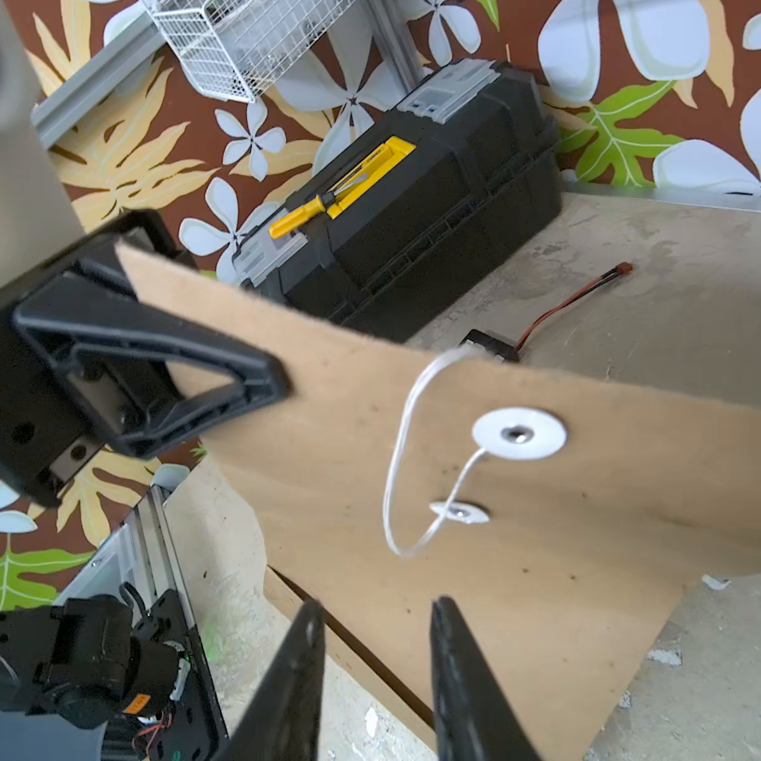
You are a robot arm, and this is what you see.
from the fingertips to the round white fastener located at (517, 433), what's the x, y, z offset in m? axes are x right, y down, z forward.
[0.039, -0.037, 0.021]

